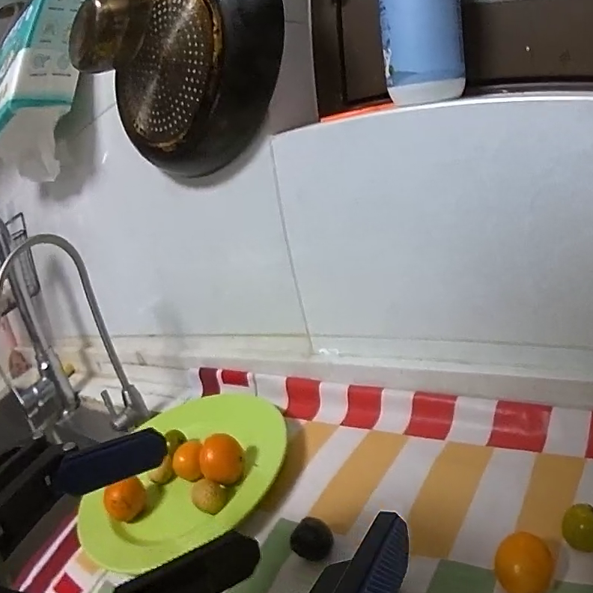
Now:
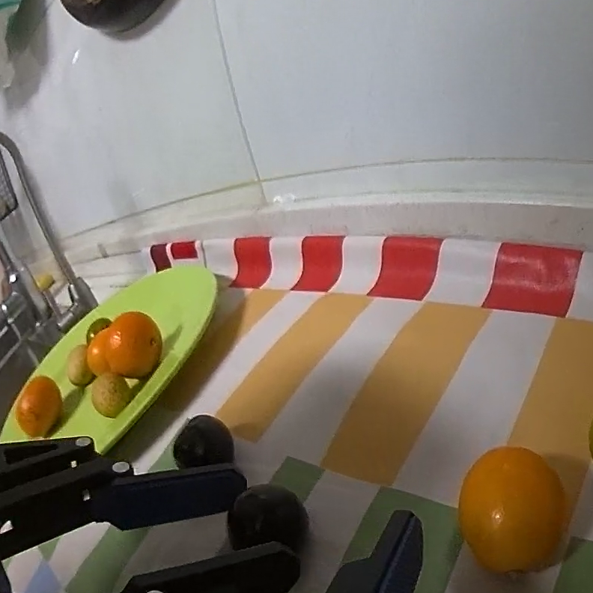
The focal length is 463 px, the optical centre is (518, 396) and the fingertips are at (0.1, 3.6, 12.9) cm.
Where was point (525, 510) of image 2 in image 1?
[532, 564]
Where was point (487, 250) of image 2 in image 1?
[488, 405]
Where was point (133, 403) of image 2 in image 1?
[232, 505]
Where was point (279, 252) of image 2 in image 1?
[327, 394]
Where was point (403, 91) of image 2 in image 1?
[430, 289]
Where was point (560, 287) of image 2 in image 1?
[538, 432]
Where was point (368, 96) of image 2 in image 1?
[404, 289]
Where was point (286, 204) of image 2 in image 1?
[332, 356]
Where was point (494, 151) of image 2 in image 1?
[492, 337]
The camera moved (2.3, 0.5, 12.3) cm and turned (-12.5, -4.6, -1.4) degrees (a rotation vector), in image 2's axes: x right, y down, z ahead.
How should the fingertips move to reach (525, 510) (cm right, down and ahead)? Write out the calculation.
Match in image 1: (532, 564)
Lens distortion: too large to triangulate
Depth by eye ≈ 12.1 cm
Right of the camera = (x − centre x) × depth ÷ focal length = (525 − 518) × 12.1 ÷ 463 = 0.2 cm
Down from the camera = (y − centre y) × depth ÷ focal length = (510 − 396) × 12.1 ÷ 463 = 3.0 cm
From the fingertips = (right, down, depth) − fingertips = (0.2, 3.0, 12.1) − (0.1, 3.6, 12.9) = (0.1, -0.6, -0.8) cm
Is that point where the fingertips would close? yes
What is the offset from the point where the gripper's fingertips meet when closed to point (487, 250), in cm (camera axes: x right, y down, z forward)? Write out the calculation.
Match in image 1: (488, 405)
Lens distortion: too large to triangulate
Depth by eye ≈ 23.7 cm
Right of the camera ≈ -1.6 cm
Down from the camera ≈ -7.7 cm
From the fingertips = (right, down, depth) − fingertips = (-1.6, -7.7, 23.7) − (0.1, 3.6, 12.9) = (-1.7, -11.3, 10.8) cm
Is that point where the fingertips would close? no
